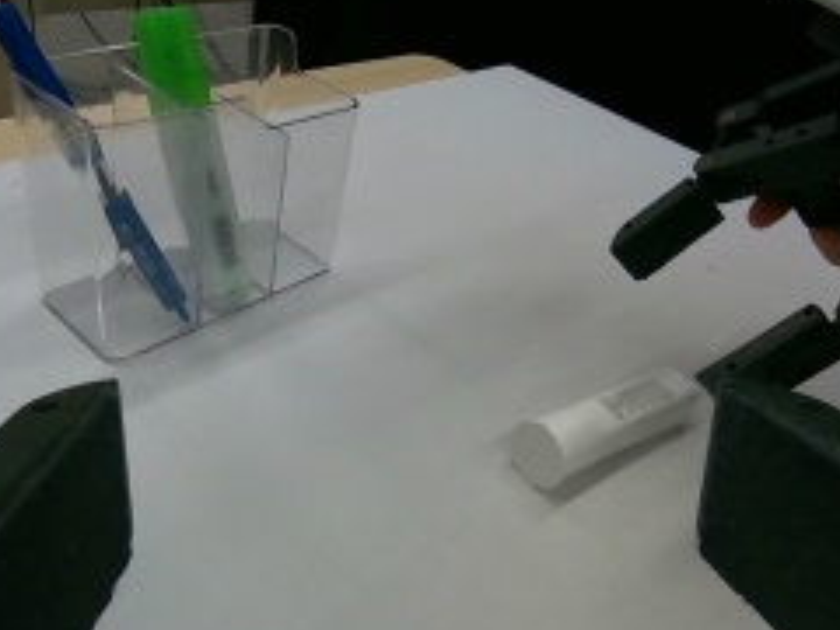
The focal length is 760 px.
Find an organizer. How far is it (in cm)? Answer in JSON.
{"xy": [218, 173], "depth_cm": 28.5}
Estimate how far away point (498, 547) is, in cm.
26.3
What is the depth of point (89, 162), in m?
0.249
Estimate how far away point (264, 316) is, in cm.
34.4
